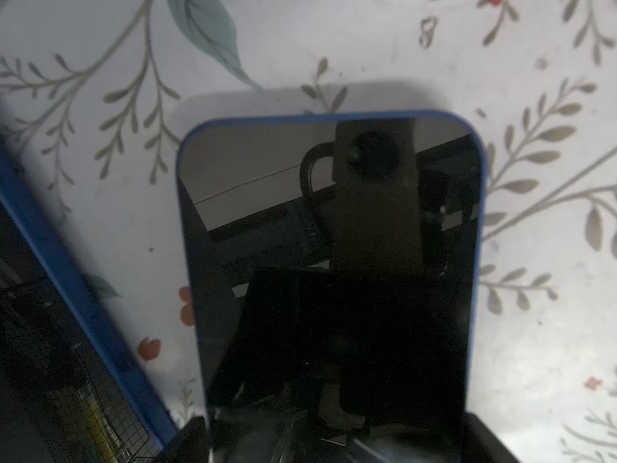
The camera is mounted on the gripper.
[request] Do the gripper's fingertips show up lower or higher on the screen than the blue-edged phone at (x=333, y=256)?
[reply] lower
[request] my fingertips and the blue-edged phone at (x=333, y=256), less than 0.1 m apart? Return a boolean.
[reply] true
